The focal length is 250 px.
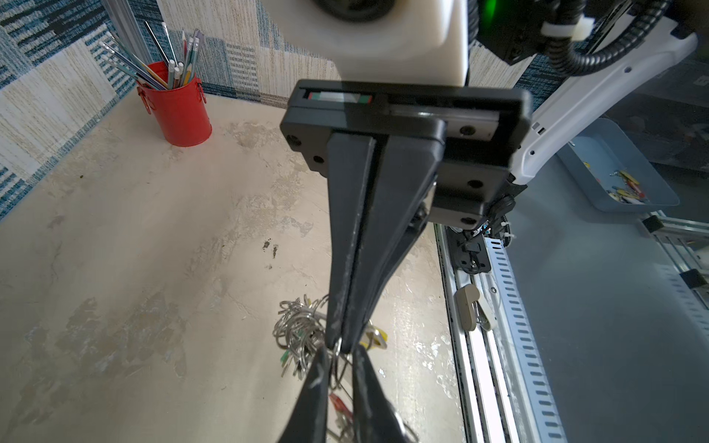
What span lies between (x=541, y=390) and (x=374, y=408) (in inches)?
17.68

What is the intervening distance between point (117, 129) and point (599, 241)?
1033mm

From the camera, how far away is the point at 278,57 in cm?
59.5

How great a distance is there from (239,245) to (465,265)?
1.293 ft

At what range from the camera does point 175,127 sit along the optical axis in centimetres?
47.6

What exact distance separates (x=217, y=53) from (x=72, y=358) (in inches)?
23.95

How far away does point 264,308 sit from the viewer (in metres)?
0.37

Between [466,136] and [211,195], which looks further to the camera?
[211,195]

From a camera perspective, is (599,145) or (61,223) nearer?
(61,223)

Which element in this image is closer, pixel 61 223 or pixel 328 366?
pixel 328 366

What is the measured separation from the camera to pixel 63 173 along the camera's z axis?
437 mm

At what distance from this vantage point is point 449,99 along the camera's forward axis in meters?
0.10

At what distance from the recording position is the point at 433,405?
330 millimetres

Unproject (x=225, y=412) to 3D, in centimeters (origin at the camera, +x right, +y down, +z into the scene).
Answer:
(-13.7, 22.3, 29.6)

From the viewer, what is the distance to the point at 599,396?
365 millimetres

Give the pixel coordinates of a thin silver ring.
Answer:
(337, 351)

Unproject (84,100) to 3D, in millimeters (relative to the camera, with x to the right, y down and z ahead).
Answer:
(-525, -217, 508)

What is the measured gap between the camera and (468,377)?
1.163 ft
